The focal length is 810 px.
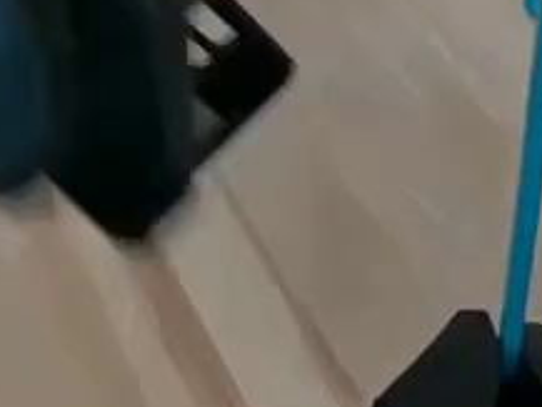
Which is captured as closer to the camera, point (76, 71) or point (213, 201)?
point (76, 71)

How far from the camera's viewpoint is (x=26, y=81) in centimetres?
9.3

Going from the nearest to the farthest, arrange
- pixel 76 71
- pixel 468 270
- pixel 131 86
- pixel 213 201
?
pixel 76 71
pixel 131 86
pixel 468 270
pixel 213 201

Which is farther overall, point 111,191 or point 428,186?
point 428,186

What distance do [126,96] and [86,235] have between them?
0.34 meters

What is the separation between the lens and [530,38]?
12.19 inches

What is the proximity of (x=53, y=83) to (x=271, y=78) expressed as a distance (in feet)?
0.42

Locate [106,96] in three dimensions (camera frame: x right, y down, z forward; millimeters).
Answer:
(-23, -15, 123)

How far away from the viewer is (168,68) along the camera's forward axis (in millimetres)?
122

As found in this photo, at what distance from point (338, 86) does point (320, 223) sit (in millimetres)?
64

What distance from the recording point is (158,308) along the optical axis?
0.40 meters

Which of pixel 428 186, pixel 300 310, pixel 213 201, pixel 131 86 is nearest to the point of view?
pixel 131 86

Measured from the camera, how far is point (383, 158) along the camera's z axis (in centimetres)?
34.1

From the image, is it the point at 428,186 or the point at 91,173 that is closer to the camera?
the point at 91,173

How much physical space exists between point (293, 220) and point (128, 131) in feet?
0.82

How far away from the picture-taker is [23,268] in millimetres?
480

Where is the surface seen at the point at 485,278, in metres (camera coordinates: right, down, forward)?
(0.081, 0.028, 0.296)

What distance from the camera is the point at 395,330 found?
31.5 cm

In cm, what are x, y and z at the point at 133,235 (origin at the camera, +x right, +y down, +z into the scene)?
(-1.7, 0.4, 10.9)

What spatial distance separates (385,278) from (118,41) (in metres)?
0.22

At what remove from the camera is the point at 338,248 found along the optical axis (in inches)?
13.56

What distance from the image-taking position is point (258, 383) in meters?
0.35

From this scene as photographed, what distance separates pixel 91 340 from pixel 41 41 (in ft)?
1.15
